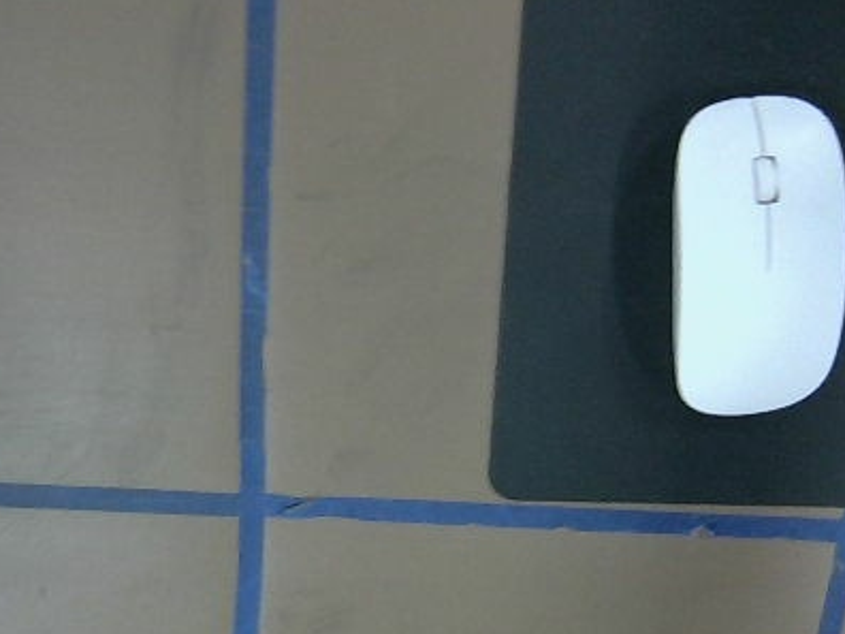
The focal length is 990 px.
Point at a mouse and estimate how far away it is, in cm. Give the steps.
Location: (760, 184)
Edges: (760, 97), (760, 413)
Span in pixels = 413 - 97 = 316 px
Real span ≈ 11.0 cm
Depth = focal length · real span / span in pixels = 990 · 11.0 / 316 = 34.5 cm
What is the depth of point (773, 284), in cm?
33.8
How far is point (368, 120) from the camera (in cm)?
34.1
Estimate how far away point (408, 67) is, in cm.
33.6
